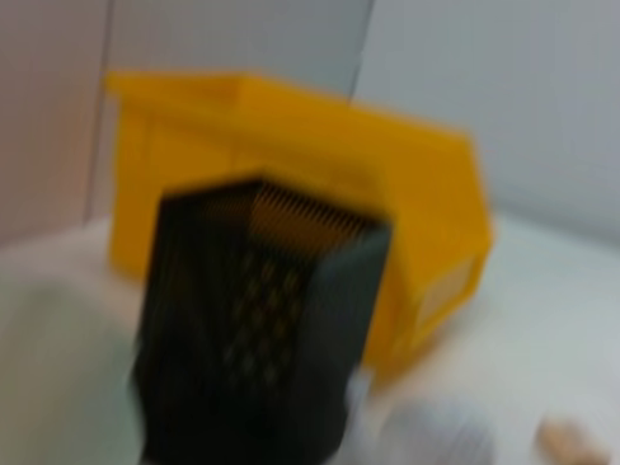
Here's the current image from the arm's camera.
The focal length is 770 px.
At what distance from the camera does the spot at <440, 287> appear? 433 millimeters
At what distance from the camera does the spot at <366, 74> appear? 882 millimeters
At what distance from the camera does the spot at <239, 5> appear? 649 millimeters
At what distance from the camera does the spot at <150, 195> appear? 464 millimeters
